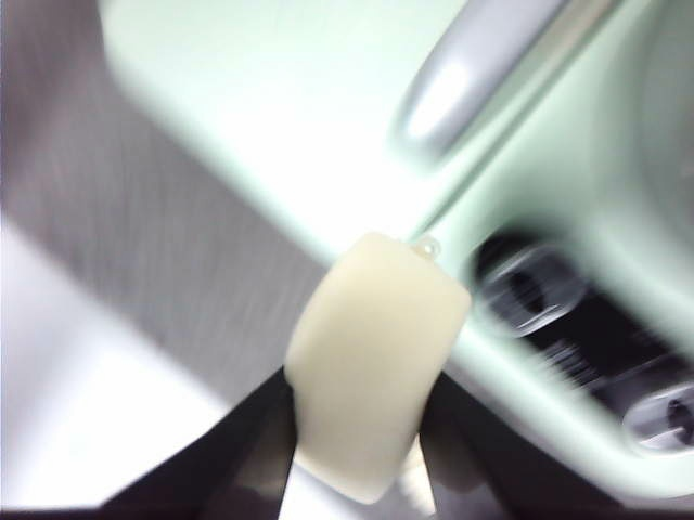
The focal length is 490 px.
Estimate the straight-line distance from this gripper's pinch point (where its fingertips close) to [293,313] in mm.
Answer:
189

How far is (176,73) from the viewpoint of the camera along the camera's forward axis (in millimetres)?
206

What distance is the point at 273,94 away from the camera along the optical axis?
0.650ft

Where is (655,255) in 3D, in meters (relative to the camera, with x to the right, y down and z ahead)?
(0.129, -0.001, 0.212)

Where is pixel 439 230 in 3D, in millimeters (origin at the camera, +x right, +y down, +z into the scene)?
(39, -13, 228)

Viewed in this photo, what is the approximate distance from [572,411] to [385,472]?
159 mm

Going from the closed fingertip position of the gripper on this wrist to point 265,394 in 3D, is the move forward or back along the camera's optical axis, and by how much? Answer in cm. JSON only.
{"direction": "back", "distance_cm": 2.2}

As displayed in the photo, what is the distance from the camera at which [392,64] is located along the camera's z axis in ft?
0.608

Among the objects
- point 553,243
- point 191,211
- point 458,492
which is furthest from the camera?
point 191,211

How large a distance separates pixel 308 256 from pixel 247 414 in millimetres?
210

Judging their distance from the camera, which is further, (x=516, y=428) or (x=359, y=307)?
(x=516, y=428)

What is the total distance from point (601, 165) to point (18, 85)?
346mm

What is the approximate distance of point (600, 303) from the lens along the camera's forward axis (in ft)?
0.718

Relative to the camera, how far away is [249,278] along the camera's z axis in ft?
1.011

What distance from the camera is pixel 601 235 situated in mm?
215

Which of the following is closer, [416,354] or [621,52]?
[416,354]

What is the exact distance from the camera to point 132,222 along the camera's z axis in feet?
1.035

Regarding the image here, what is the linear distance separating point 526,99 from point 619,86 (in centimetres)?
3.8

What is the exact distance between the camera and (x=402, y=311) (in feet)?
0.351

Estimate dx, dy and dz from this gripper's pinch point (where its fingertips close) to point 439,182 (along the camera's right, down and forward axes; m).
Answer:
(0.033, -0.060, 0.072)

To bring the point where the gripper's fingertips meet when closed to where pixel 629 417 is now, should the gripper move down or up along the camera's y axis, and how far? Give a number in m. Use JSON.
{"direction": "down", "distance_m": 0.040}

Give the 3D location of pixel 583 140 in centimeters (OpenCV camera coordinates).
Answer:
(9.7, -5.0, 20.9)

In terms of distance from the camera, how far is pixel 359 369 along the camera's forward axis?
0.103 m

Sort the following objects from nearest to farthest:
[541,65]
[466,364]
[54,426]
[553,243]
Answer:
[541,65]
[553,243]
[466,364]
[54,426]

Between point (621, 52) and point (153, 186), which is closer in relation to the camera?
point (621, 52)

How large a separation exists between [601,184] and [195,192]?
22.6 centimetres
